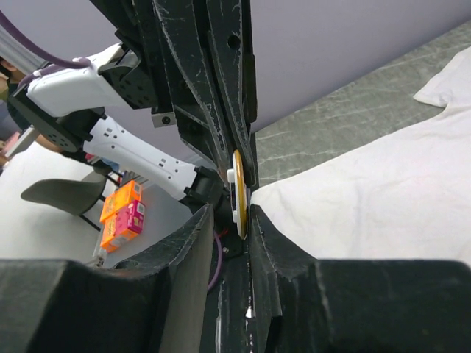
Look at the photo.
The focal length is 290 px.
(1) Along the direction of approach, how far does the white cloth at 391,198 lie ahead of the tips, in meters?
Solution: around 0.190 m
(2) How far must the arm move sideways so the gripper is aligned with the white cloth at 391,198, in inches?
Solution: right: 9.8 in
